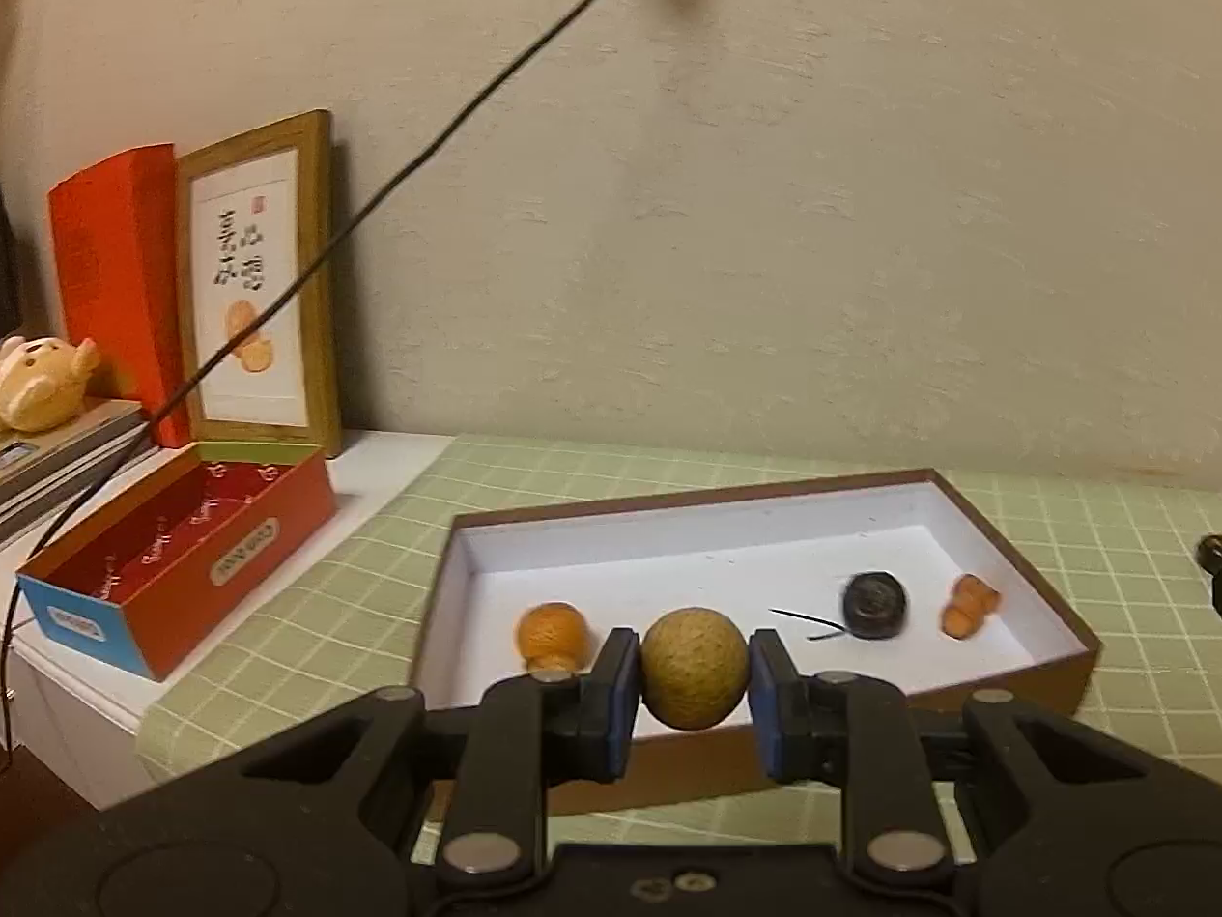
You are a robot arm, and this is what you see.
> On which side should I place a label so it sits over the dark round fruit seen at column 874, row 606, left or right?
Right
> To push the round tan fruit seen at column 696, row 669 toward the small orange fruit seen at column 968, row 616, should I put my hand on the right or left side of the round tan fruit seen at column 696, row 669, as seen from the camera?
Left
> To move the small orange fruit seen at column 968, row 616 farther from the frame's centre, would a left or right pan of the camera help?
Left
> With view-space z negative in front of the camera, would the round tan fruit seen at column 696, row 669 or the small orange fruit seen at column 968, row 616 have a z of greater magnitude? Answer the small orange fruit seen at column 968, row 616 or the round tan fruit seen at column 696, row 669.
The small orange fruit
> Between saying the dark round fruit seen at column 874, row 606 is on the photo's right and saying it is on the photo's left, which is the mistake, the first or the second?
The second
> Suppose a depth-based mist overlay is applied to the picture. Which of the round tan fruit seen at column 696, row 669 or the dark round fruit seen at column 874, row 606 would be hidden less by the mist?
The round tan fruit
